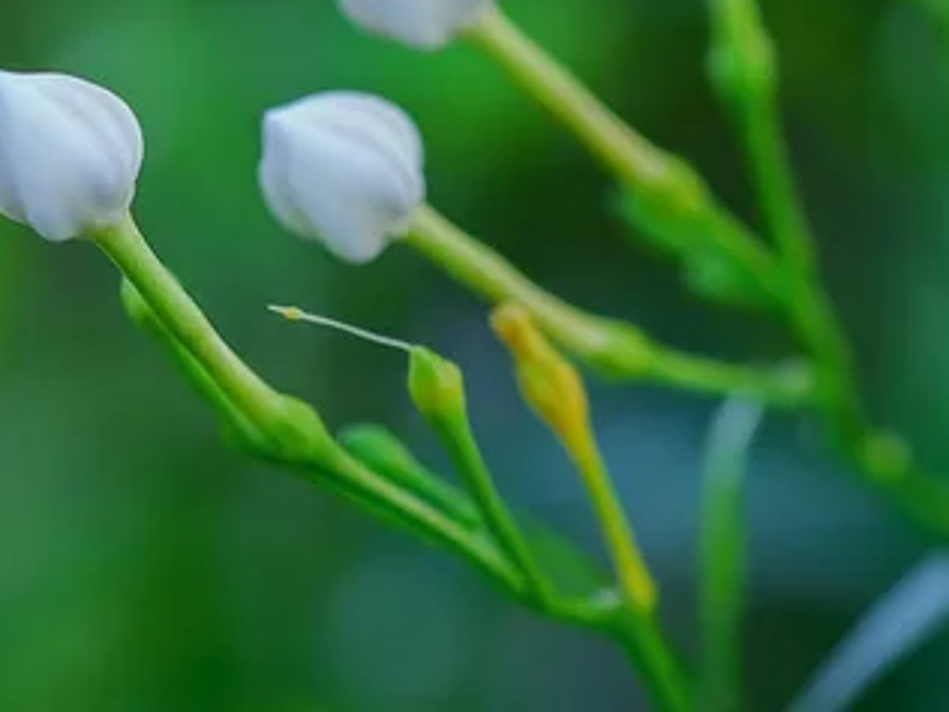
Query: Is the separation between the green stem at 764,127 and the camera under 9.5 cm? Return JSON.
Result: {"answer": false}
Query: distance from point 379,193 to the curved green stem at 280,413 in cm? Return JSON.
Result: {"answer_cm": 1.4}
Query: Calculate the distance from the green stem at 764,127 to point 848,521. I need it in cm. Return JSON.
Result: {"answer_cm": 7.4}
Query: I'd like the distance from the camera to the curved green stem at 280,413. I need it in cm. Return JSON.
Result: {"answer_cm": 16.9}
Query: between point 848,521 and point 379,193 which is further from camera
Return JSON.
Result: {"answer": "point 848,521"}
